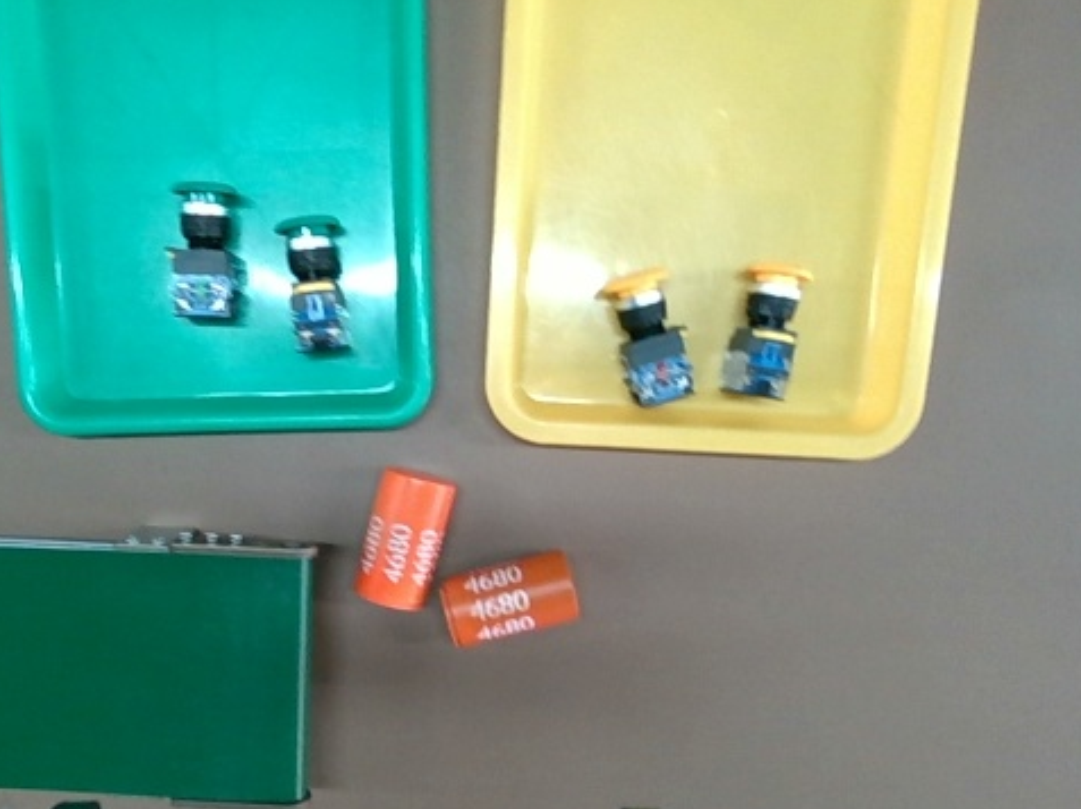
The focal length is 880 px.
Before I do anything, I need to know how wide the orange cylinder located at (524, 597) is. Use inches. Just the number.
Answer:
1.8
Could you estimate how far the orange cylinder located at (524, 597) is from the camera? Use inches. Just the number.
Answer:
21.2
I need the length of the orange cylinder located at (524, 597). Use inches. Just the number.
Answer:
3.2
